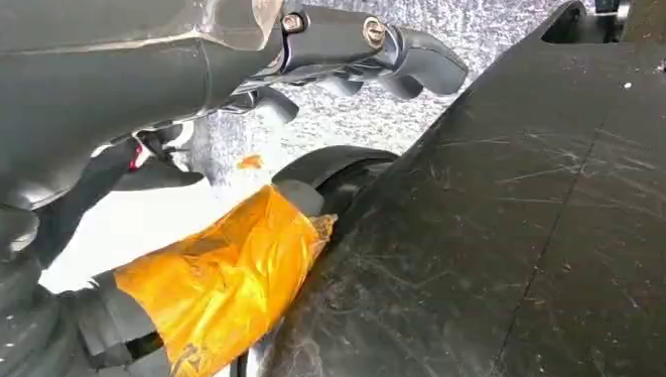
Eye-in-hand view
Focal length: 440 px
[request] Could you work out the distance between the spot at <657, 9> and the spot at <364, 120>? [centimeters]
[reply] Around 59.2 centimeters
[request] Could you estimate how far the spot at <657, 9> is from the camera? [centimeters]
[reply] Around 13.9 centimeters
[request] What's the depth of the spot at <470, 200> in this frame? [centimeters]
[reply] Around 9.4 centimeters
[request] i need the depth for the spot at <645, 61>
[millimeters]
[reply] Around 120 millimeters
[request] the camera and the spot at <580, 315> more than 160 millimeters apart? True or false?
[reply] False
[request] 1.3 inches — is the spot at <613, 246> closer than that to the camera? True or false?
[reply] False
